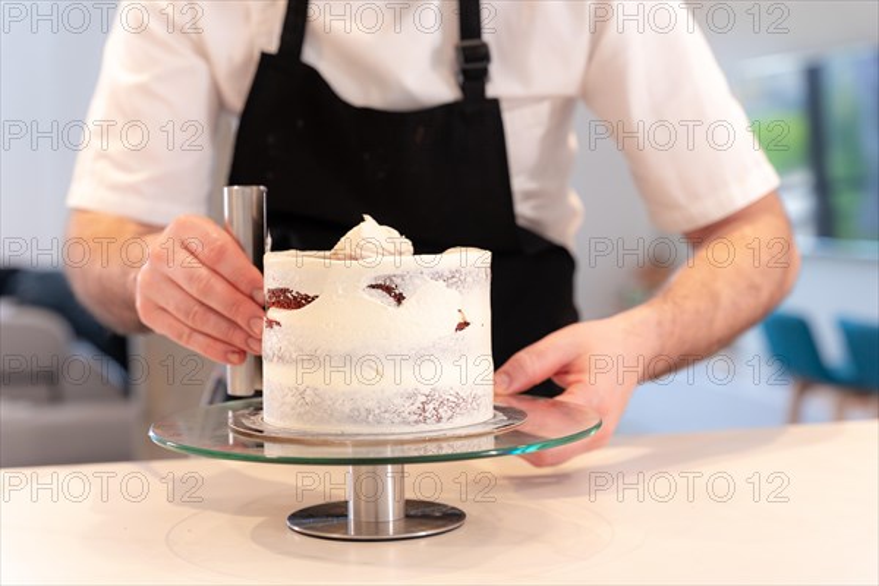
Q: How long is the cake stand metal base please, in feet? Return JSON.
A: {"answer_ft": 0.4}
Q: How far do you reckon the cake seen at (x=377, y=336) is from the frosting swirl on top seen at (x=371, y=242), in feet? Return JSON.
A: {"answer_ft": 0.2}
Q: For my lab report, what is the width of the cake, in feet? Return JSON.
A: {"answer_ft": 0.5}
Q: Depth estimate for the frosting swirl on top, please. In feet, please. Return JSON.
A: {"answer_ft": 4.0}
